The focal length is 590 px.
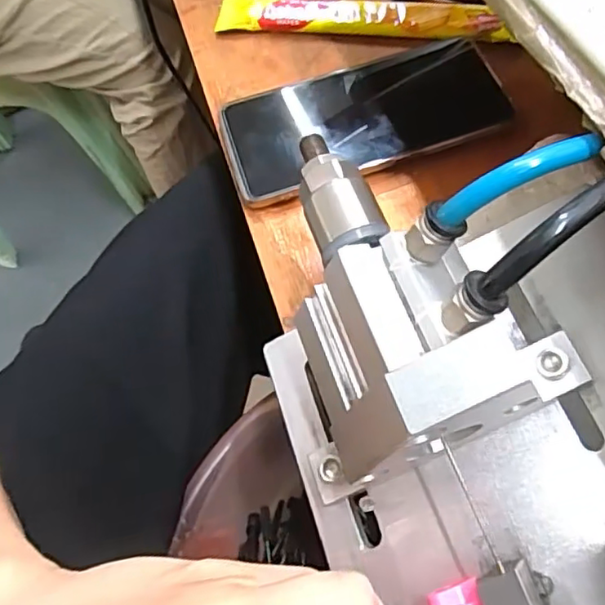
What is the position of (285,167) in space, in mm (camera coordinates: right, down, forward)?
(-8, -76, 323)

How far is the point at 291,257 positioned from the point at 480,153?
122mm

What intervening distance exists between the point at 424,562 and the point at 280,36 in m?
0.321

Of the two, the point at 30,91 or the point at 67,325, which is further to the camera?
the point at 30,91

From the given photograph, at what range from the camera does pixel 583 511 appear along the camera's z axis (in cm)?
20.6

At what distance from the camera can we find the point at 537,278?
230 millimetres

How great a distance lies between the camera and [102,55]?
2.432ft

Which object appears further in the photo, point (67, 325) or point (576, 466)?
point (67, 325)

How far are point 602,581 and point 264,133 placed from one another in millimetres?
264

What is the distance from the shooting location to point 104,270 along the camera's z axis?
17.19 inches

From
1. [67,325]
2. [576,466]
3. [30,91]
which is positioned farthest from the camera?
[30,91]

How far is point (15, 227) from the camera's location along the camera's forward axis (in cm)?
157.2

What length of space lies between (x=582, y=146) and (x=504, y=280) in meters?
0.049

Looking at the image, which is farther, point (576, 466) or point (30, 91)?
point (30, 91)

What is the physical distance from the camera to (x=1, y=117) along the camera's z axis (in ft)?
4.550

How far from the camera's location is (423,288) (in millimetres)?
193

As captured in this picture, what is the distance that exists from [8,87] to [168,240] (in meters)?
0.613

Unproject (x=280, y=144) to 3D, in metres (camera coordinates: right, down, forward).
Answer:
(-0.011, -0.092, 0.330)

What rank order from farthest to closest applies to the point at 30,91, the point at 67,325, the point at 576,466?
1. the point at 30,91
2. the point at 67,325
3. the point at 576,466

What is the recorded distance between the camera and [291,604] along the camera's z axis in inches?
6.88

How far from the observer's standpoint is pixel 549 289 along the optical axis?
0.749 feet

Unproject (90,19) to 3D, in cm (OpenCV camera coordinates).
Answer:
(-26.3, -35.9, 73.2)

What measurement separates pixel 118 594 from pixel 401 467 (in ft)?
0.343
